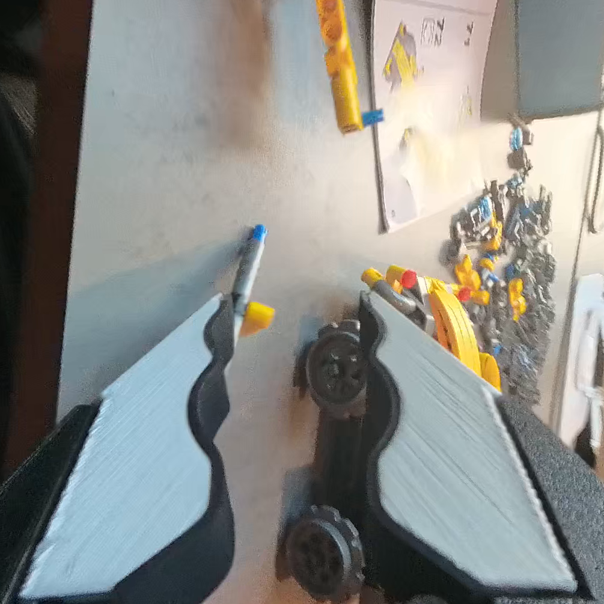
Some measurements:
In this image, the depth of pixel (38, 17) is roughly 0.33 m.
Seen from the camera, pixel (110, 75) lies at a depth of 0.14 m.
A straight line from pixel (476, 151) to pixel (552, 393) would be 0.37 m long.
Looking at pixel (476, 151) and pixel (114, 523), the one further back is pixel (476, 151).
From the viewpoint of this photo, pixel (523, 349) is 0.43 m away.
